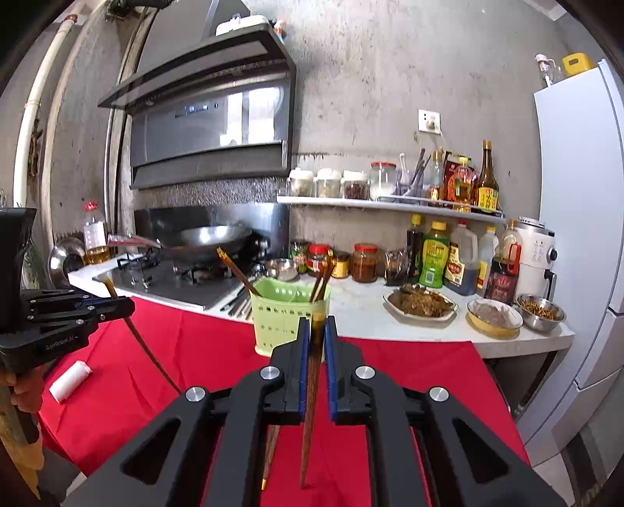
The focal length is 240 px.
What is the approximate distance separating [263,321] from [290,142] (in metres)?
0.673

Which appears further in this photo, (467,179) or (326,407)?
(467,179)

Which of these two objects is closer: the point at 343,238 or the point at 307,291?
the point at 307,291

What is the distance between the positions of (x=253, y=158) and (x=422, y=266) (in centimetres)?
76.5

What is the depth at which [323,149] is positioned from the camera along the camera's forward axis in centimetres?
82.5

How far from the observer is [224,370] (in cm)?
39.8

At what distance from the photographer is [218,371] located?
1.285 ft

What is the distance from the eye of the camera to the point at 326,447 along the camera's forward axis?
0.258 m

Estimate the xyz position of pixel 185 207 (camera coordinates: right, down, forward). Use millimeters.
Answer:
(-613, -282, 997)

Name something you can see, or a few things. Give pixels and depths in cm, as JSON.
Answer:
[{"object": "white counter", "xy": [363, 304], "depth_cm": 69.9}]

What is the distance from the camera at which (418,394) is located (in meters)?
0.070

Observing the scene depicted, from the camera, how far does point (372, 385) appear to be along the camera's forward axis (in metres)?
0.071

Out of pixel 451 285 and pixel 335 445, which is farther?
pixel 451 285

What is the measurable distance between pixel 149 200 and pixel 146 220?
11.9cm

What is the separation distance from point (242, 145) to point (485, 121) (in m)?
0.984

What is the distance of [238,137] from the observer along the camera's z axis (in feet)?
2.650

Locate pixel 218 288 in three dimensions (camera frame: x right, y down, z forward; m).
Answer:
(-0.313, 0.072, 0.737)

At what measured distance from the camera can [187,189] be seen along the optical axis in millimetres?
969
